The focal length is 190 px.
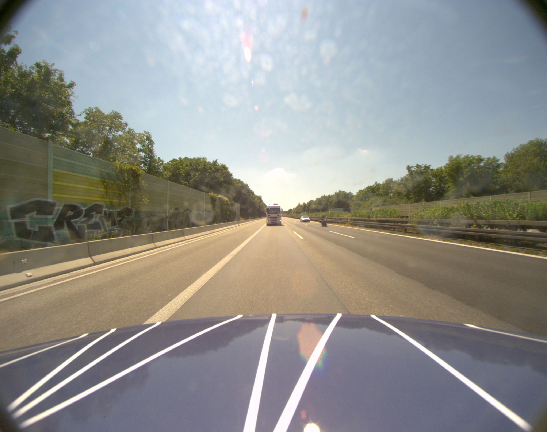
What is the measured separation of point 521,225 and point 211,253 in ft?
42.6

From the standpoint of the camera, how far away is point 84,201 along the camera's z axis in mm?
8782

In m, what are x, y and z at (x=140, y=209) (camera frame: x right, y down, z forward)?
(-8.51, -0.57, 12.18)

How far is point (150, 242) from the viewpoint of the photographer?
10.1m

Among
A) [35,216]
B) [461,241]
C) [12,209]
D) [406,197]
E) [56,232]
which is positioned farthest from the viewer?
[406,197]

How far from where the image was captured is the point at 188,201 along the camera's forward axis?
1902 centimetres

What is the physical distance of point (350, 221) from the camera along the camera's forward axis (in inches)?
965

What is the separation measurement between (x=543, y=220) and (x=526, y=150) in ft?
128

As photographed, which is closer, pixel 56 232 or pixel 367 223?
pixel 56 232

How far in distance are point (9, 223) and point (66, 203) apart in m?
1.92

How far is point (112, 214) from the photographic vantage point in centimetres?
1028

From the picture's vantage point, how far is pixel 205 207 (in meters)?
23.4

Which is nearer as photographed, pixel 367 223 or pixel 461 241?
pixel 461 241

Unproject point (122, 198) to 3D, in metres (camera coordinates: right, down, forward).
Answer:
(-8.62, -1.10, 10.89)

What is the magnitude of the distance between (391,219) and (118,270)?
17.9m

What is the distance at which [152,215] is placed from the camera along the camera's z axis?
1352 cm

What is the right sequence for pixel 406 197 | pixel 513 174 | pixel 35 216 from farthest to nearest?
pixel 406 197 → pixel 513 174 → pixel 35 216

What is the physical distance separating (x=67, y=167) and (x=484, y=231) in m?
18.5

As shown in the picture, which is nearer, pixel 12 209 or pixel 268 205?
pixel 12 209

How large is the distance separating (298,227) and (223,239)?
13.4 metres

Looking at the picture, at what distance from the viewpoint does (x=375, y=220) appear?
18.6m

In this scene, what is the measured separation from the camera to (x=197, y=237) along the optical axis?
15829mm

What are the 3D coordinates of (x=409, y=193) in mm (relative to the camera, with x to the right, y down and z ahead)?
(38422, -6971, 54758)
